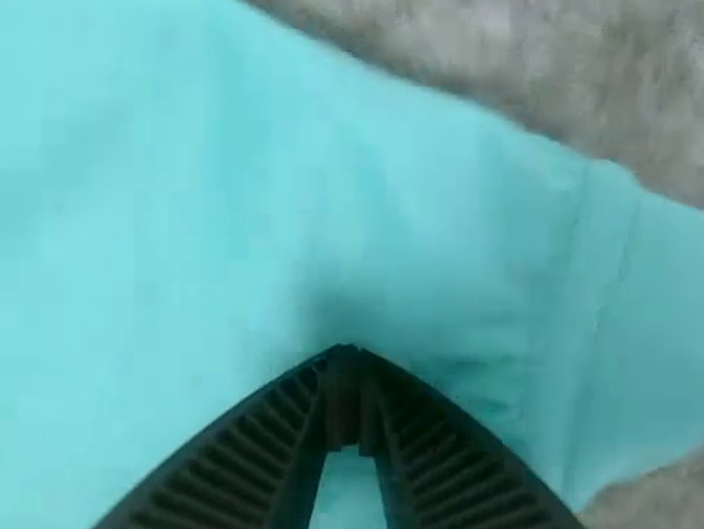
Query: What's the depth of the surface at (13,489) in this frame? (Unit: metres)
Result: Maybe 0.131 m.
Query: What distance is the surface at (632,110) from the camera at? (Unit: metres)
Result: It's roughly 0.133 m from the lens.
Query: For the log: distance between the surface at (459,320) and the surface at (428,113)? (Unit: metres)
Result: I'd say 0.041 m.
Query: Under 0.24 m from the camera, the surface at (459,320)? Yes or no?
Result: yes
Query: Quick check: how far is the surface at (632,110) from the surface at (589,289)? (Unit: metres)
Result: Somewhere around 0.040 m.
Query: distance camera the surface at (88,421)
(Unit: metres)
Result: Around 0.131 m.
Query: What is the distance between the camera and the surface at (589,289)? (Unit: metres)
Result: The surface at (589,289) sits about 0.126 m away.
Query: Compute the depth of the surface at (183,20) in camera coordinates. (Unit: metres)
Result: About 0.125 m from the camera.
